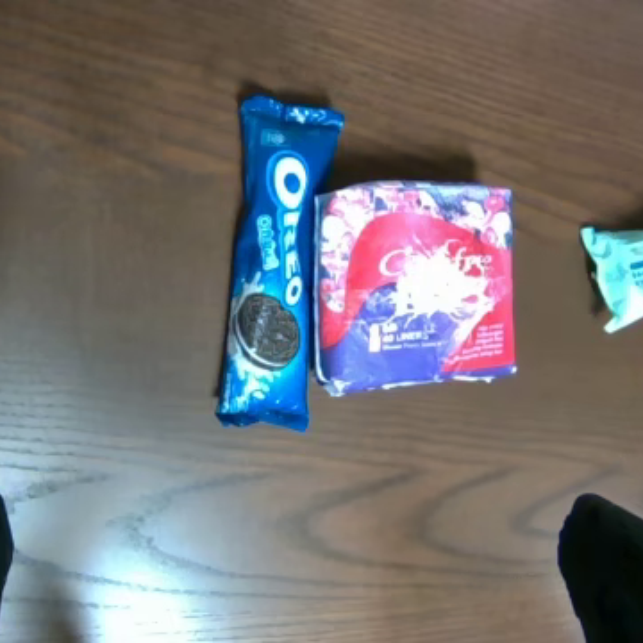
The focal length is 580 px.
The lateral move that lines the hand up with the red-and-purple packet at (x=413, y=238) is 7.7 cm right.
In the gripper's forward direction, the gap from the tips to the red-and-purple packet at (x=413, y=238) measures 25.4 cm.
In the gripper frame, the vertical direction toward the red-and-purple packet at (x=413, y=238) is down.
